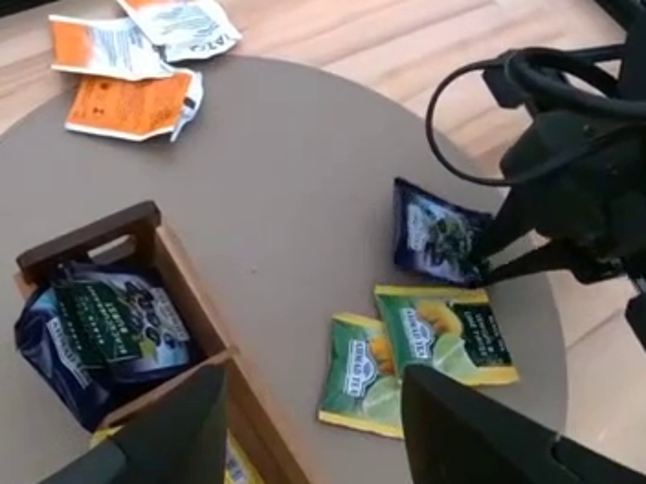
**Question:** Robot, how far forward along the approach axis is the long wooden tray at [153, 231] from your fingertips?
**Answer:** 0.191m

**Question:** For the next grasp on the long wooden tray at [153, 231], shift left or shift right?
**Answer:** left

